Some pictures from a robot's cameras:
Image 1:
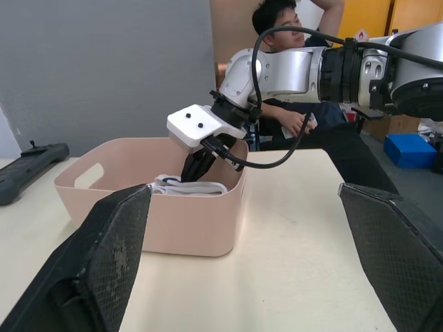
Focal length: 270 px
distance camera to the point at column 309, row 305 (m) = 0.27
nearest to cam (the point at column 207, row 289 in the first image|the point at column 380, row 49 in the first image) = point at column 380, row 49 in the first image
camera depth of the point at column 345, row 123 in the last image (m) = 1.12
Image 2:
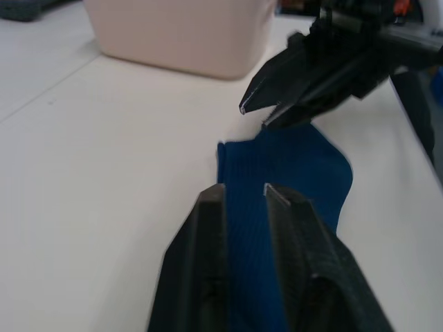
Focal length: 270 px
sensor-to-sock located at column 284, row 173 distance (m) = 0.19
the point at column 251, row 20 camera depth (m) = 0.30
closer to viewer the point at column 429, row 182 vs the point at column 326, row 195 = point at column 326, row 195
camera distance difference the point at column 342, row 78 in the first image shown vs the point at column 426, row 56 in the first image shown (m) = 0.05
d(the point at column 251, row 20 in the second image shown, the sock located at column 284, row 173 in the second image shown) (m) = 0.19
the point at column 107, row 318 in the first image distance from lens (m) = 0.06
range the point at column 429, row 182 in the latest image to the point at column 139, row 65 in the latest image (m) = 0.35
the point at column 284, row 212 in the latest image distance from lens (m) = 0.08
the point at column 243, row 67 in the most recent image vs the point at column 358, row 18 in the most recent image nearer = point at column 358, row 18 in the most recent image
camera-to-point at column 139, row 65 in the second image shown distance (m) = 0.37
